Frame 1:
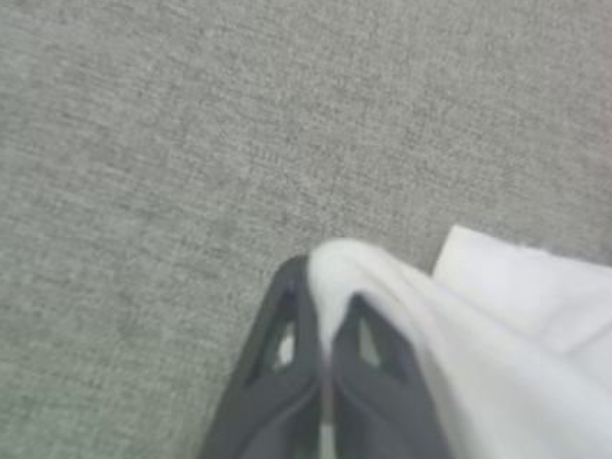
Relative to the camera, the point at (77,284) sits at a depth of 5 inches.
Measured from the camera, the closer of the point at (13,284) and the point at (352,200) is the point at (13,284).
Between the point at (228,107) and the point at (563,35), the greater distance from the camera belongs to the point at (563,35).
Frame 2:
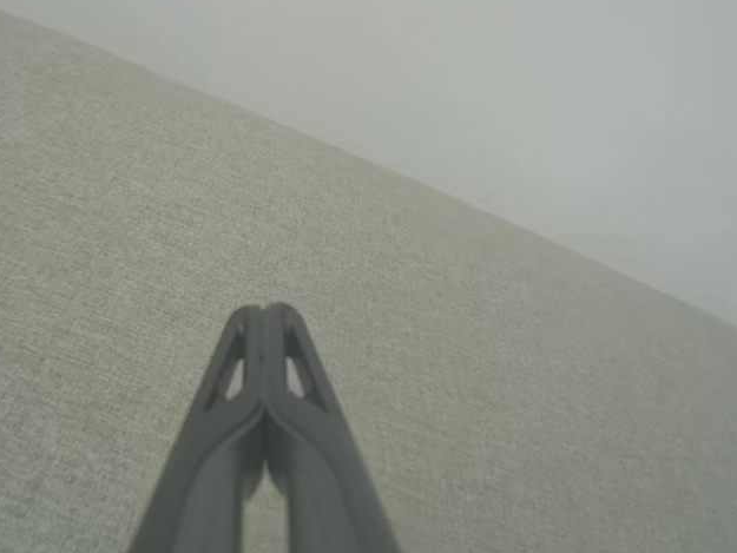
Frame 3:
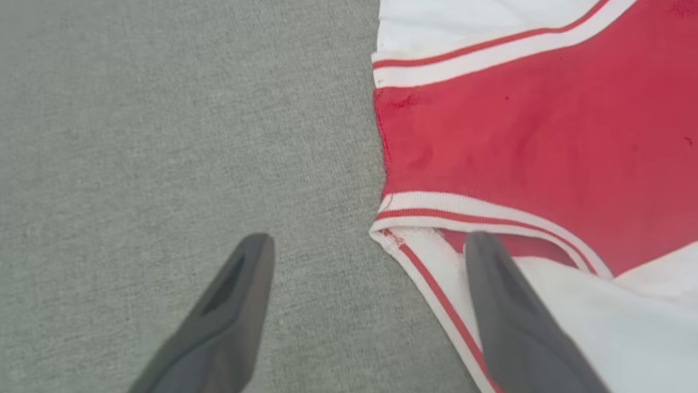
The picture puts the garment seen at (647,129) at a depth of 9 inches.
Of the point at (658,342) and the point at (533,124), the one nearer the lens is the point at (658,342).
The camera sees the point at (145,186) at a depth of 9 inches.
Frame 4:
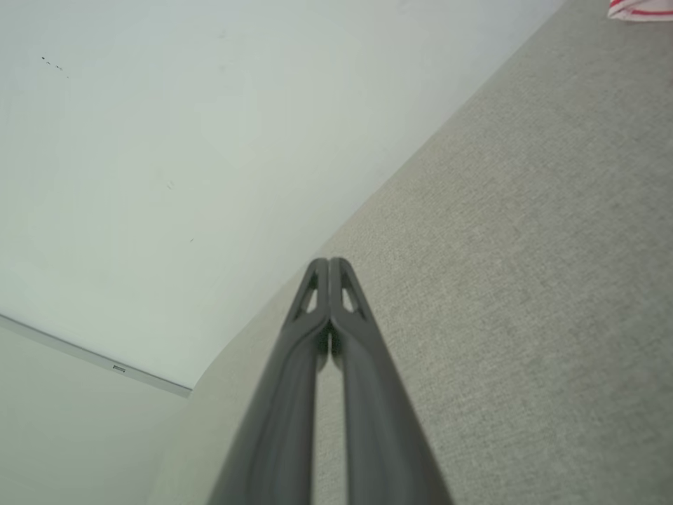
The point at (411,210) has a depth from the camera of 13 inches.
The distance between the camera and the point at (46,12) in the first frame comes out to 6 inches.
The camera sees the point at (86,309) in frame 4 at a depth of 35 inches.
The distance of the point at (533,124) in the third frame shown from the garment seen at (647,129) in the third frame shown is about 2 inches.
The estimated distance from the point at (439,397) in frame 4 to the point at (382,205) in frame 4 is 9 inches.
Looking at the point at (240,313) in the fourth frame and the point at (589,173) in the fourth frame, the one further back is the point at (240,313) in the fourth frame.
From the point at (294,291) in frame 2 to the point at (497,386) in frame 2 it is 4 inches.
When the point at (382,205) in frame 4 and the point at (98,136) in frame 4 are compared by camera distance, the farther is the point at (98,136) in frame 4.
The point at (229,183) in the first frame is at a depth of 5 inches.
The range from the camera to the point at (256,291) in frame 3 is 4 inches.
